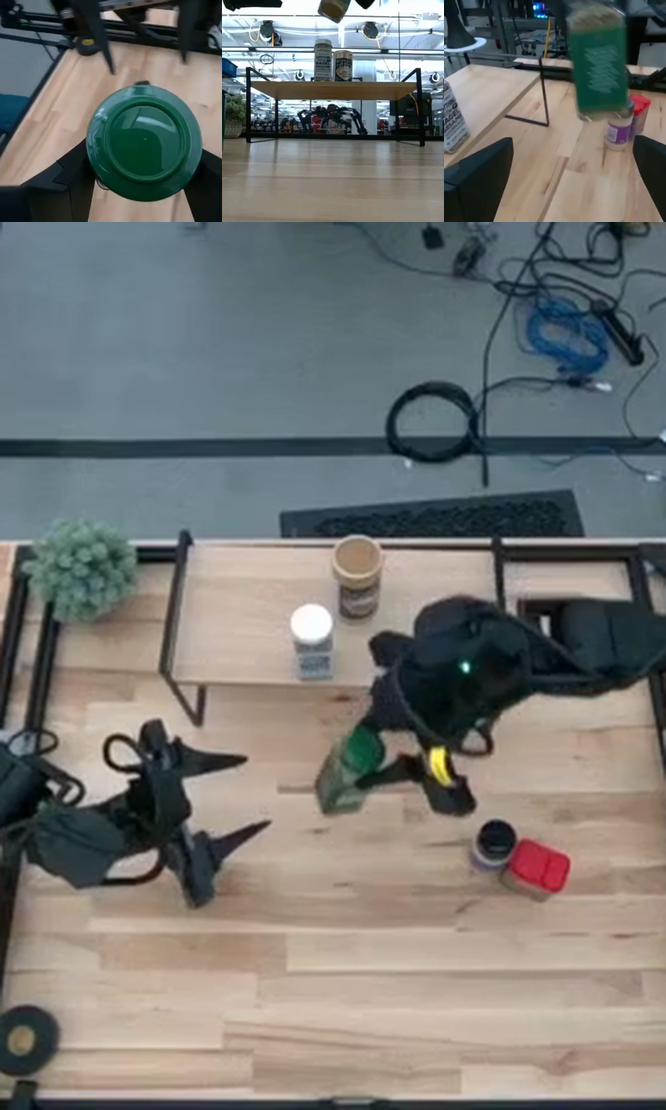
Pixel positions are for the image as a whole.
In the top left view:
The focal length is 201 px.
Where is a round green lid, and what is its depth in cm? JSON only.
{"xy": [144, 142], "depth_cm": 7.6}
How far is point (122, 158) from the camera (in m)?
0.075
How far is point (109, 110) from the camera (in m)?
0.080
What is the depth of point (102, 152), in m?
0.075
